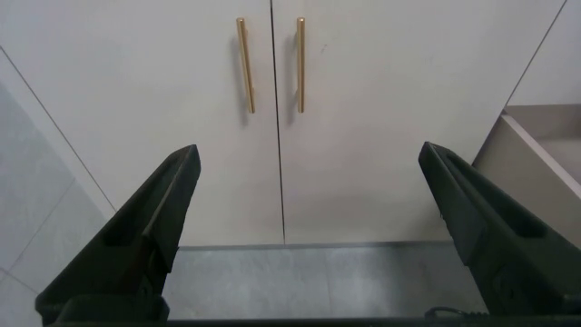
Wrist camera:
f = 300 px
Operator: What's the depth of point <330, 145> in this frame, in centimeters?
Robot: 54.6
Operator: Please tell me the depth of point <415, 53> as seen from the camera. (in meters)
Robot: 0.421
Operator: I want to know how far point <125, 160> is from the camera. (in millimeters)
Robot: 557
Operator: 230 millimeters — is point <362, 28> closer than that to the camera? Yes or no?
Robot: no
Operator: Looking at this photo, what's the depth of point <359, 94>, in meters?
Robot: 0.470
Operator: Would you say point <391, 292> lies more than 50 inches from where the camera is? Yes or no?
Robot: no
